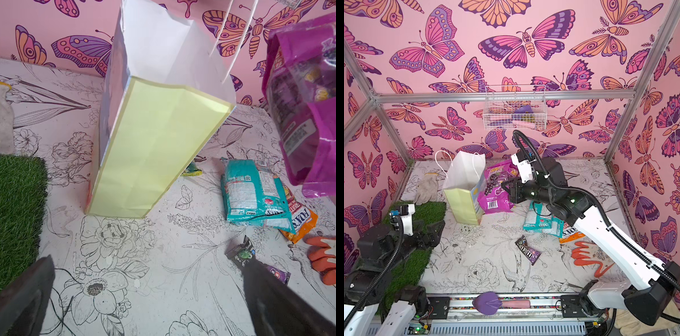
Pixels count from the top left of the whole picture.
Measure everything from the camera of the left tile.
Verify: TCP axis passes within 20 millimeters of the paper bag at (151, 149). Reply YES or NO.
YES

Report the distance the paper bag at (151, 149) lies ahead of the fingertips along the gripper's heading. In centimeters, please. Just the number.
14.0

